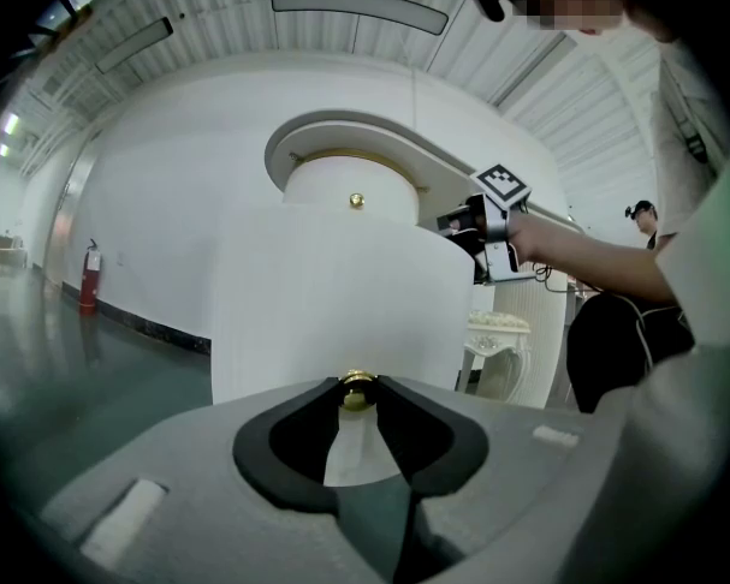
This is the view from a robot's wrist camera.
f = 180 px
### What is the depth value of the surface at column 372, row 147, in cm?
approximately 31.8 centimeters

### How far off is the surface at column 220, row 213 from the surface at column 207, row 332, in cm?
approximately 59.3 centimeters

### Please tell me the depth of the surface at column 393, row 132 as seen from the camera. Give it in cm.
approximately 28.4 centimeters

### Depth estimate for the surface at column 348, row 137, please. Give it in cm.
approximately 29.6 centimeters

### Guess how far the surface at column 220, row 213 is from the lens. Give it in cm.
approximately 72.1 centimeters

